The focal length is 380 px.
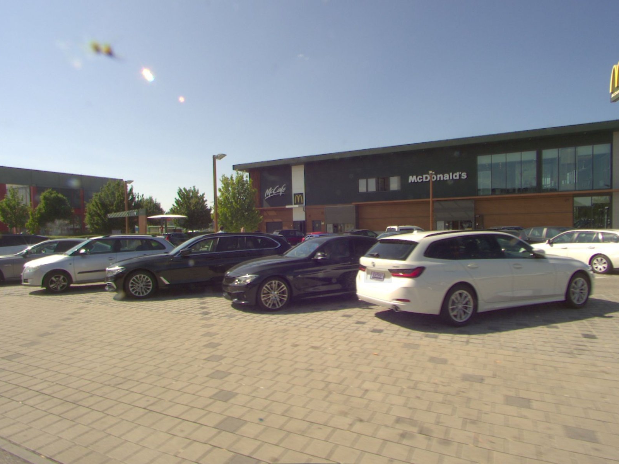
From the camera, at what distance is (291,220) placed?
45.6 metres

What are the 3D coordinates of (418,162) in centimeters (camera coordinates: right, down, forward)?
(1103, -677, 3884)

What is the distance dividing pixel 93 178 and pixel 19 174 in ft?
41.9

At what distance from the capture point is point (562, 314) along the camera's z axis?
6676mm

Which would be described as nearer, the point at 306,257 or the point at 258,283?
the point at 258,283

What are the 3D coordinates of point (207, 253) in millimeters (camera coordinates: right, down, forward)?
(-2539, 531, 9493)

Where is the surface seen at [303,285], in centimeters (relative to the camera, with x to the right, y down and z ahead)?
(-12, 103, 752)

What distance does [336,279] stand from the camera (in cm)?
776

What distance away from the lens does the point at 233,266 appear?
819 cm

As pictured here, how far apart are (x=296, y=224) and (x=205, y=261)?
36.1m

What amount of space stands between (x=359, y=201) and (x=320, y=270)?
3475 cm

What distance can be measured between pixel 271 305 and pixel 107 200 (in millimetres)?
33277

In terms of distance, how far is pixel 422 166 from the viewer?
38.6 metres

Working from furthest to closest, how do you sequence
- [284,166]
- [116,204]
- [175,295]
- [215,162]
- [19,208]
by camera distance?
[19,208] → [284,166] → [116,204] → [215,162] → [175,295]

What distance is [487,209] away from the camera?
3602 centimetres

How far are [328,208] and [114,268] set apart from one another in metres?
34.1

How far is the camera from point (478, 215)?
119 ft

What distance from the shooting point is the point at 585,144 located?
32.5 metres

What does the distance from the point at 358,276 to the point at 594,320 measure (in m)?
3.84

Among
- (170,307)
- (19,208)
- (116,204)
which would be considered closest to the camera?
(170,307)

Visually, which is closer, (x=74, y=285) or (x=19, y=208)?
(x=74, y=285)

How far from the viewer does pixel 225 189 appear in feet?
76.6

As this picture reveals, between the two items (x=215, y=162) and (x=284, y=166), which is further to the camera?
(x=284, y=166)
